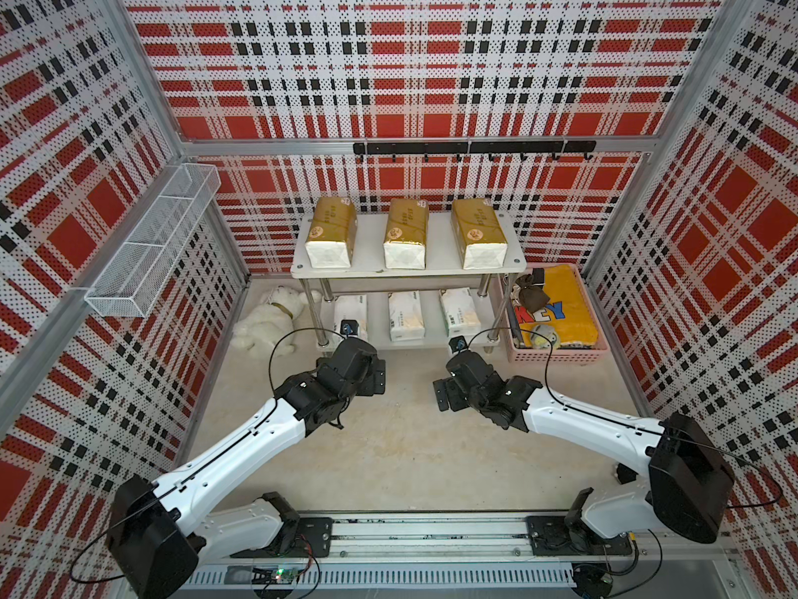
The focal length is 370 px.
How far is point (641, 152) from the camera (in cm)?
94.2
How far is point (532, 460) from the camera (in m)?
0.859
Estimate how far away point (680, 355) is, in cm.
87.9
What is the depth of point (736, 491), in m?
0.737
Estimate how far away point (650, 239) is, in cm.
98.1
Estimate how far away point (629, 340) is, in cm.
108.1
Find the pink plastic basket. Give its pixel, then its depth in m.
(549, 317), 1.023 m
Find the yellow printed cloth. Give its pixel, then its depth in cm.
(567, 310), 103.4 cm
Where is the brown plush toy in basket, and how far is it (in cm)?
(532, 297), 104.4 cm
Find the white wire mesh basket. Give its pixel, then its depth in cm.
(147, 255), 74.7 cm
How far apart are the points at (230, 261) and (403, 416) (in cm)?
74.2
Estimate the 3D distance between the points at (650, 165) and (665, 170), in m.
0.038
